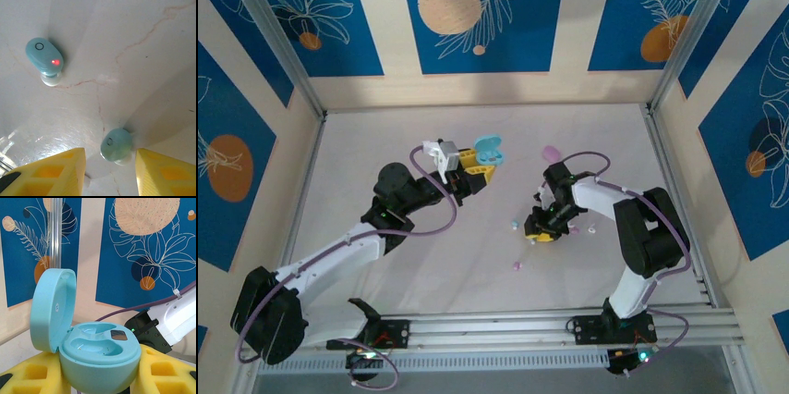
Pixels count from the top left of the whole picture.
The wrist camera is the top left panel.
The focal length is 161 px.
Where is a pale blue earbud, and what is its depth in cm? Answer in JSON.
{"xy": [117, 144], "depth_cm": 9.0}
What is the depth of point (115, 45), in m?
0.072
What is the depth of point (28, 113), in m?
0.151
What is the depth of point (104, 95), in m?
0.091
